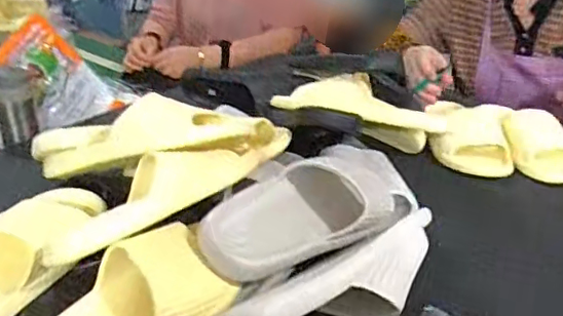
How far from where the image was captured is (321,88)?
0.840 m

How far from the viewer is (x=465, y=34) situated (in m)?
1.257

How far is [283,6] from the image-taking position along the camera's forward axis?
1637mm

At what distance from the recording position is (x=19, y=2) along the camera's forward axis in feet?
5.958

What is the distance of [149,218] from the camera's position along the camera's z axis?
570 mm

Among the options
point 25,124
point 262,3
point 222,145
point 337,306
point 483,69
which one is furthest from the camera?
point 262,3

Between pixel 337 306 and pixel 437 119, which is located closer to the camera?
pixel 337 306

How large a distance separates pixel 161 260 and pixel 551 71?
0.889 meters

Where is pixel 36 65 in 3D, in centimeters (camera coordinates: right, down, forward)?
(-43.3, -16.4, 104.3)

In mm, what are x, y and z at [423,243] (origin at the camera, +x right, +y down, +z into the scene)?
(141, 85, 584)

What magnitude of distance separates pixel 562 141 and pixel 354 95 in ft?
1.045

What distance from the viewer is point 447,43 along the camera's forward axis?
1.249 metres

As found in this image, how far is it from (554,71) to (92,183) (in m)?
0.878

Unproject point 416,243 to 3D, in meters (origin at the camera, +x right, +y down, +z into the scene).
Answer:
(0.133, 0.085, 0.580)

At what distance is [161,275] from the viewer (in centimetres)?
53.4

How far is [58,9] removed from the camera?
2.075m

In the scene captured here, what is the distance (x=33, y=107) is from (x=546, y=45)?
0.948m

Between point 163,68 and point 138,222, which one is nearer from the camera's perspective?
point 138,222

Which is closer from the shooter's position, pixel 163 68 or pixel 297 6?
pixel 163 68

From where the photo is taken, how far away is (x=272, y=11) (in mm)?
1611

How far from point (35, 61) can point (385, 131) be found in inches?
24.83

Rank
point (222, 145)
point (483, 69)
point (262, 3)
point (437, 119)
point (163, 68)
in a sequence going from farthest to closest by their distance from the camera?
point (262, 3) → point (163, 68) → point (483, 69) → point (437, 119) → point (222, 145)

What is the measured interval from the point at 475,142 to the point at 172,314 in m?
0.556
